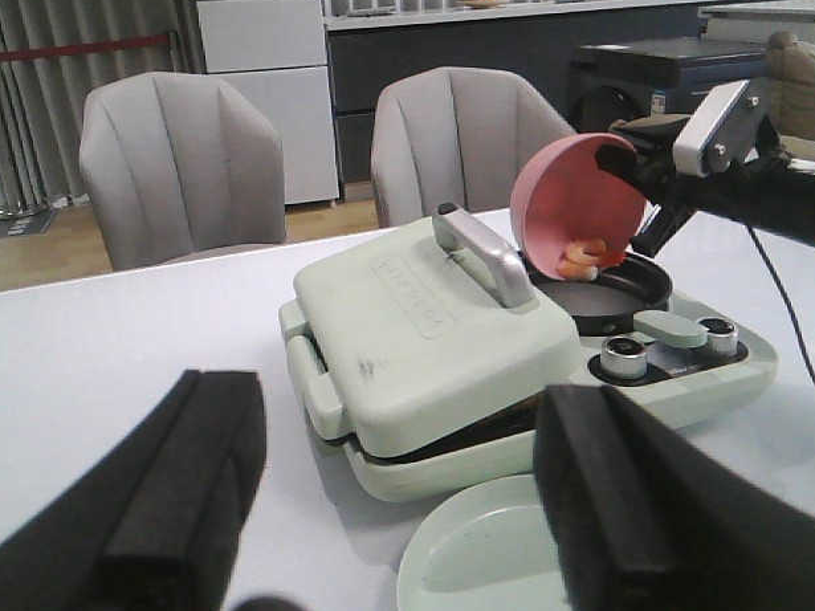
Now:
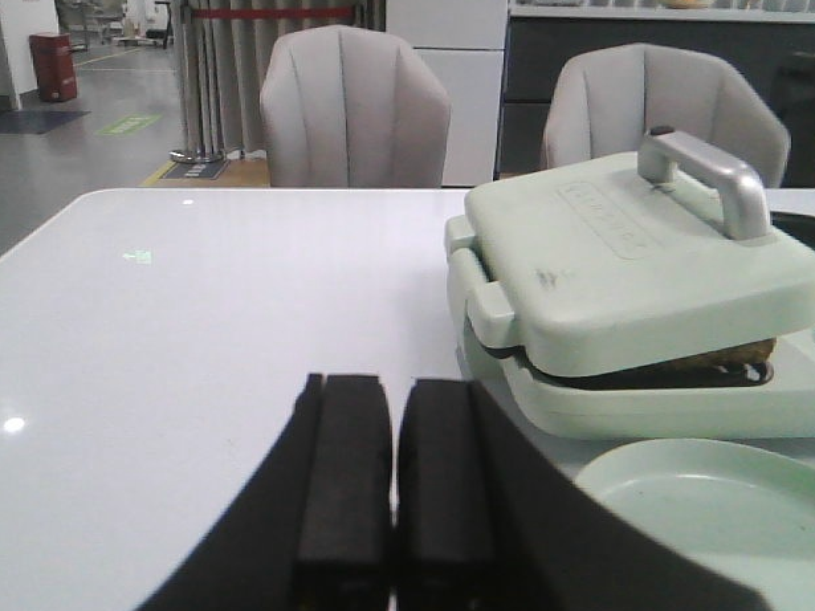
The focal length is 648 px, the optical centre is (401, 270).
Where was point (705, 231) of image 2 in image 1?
[487, 301]
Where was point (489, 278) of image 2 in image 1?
[323, 365]
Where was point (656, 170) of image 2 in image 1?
[448, 240]
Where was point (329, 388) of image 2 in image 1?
on the gripper
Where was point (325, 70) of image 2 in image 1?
[145, 121]
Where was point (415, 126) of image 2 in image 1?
[249, 164]
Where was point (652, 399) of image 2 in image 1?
[464, 457]
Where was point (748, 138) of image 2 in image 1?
[547, 143]
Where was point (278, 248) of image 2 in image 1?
[121, 345]
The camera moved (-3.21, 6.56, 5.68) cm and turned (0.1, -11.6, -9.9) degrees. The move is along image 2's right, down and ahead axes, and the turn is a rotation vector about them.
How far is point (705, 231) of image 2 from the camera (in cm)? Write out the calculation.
Match in image 1: (487, 301)
Lens distortion: small
Corrected for the turn = (487, 301) rotated by (-0.1, 11.6, 9.9) degrees = (618, 330)
Shift in y = 330 - 231 = 99 px
Pixels from centre = 330 - 270 = 60 px
Depth = (focal length * move down - pixels from centre * move ahead) / shift = (648 * 6.56 - 60 * 5.68) / 99 = (4250.88 - 340.8) / 99 = 3910.08 / 99 = 39.5 cm
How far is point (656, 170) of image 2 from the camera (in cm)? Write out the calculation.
Match in image 1: (448, 240)
Lens distortion: small
Corrected for the turn = (448, 240) rotated by (-0.1, 11.6, 9.9) degrees = (588, 261)
Shift in y = 261 - 170 = 91 px
Pixels from centre = 261 - 270 = -9 px
Depth = (focal length * move down - pixels from centre * move ahead) / shift = (648 * 6.56 - (-9) * 5.68) / 91 = (4250.88 - (-51.12)) / 91 = 4302 / 91 = 47.3 cm
